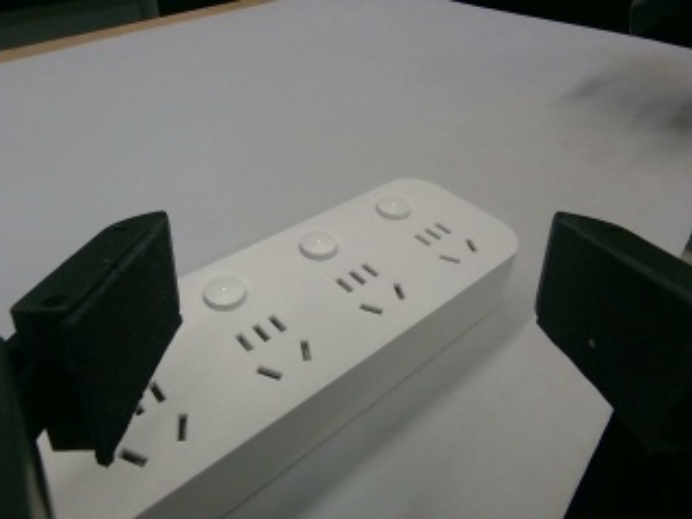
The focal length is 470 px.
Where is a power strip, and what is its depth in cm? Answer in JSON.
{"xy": [323, 312], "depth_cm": 15.9}
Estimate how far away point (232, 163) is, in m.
0.296
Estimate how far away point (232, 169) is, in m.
0.289
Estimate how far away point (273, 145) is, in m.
0.315
